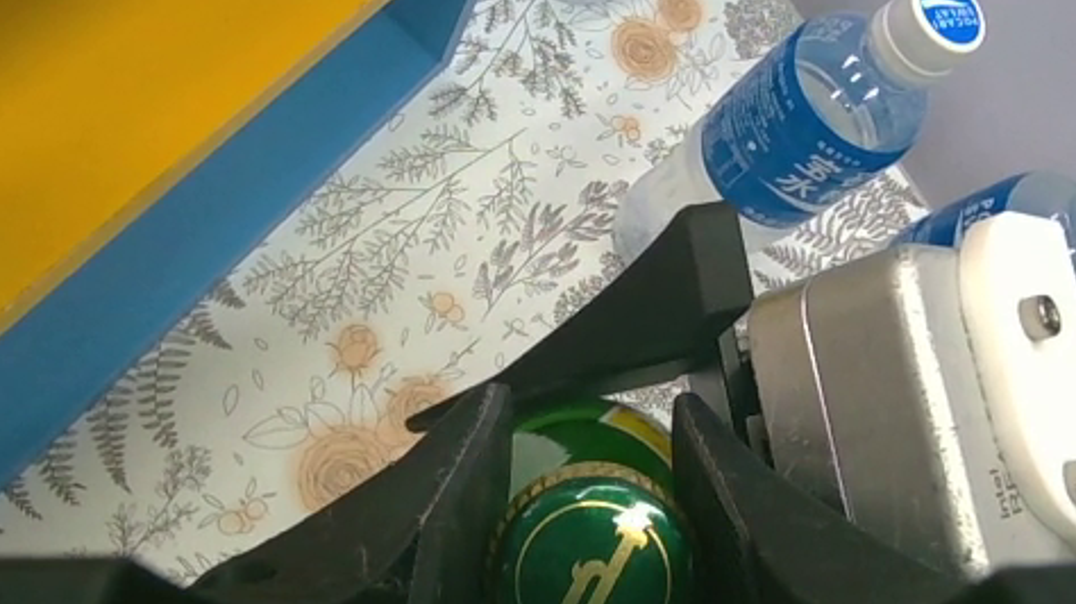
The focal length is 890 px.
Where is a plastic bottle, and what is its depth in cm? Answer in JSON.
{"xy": [827, 112], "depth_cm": 31.2}
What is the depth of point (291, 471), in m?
0.37
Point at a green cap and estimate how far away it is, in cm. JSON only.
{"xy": [591, 561], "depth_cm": 10.5}
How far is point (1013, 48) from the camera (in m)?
0.50
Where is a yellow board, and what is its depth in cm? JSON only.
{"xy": [76, 57], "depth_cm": 24.1}
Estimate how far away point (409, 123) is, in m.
0.43
